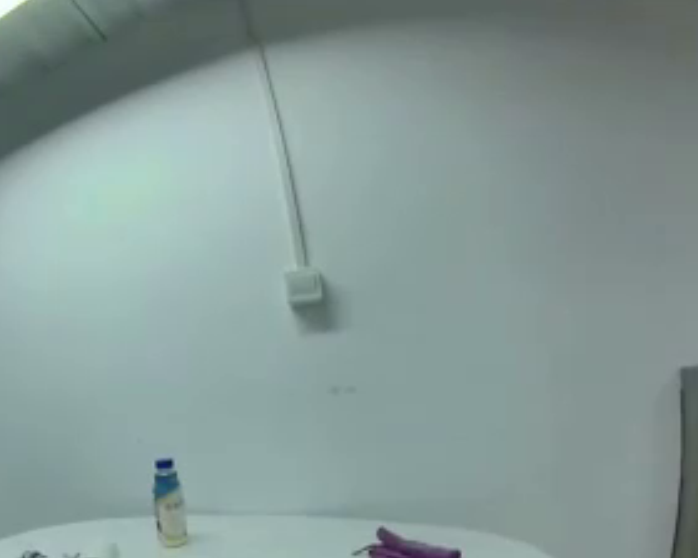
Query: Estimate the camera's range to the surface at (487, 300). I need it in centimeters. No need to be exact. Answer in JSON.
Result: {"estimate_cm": 124}
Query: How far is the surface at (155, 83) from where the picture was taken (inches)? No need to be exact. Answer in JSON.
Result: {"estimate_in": 59}
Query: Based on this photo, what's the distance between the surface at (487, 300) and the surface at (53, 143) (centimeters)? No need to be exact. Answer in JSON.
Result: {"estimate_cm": 192}
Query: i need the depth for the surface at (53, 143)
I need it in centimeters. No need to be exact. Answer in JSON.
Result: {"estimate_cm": 143}
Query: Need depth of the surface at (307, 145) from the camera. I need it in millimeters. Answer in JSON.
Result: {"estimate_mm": 1381}
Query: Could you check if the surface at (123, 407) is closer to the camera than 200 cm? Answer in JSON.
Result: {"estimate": true}
